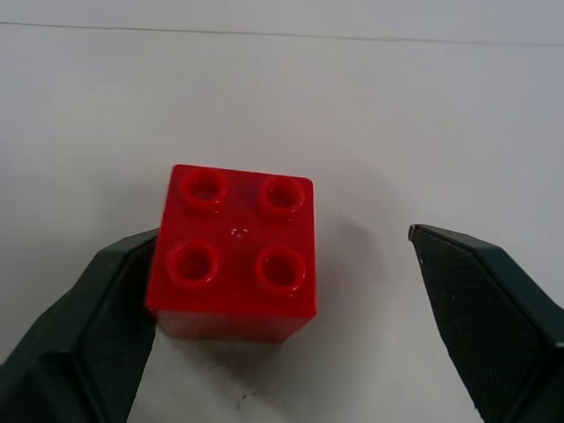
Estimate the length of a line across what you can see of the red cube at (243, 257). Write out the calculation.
True size ≈ 3.5 cm
Opposite edges: (155, 248), (314, 265)
Apparent size = √((314 - 155)² + (265 - 248)²) = 160 px
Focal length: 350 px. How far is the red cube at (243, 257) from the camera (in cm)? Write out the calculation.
Distance from the camera = focal length · true size / apparent size = 350 · 3.5 / 160 = 7.7 cm
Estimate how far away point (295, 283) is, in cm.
7.2
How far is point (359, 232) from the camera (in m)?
0.11
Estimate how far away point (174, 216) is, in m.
0.08
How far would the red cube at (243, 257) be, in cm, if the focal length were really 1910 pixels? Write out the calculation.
Distance from the camera = focal length · true size / apparent size = 1910 · 3.5 / 160 = 41.8 cm
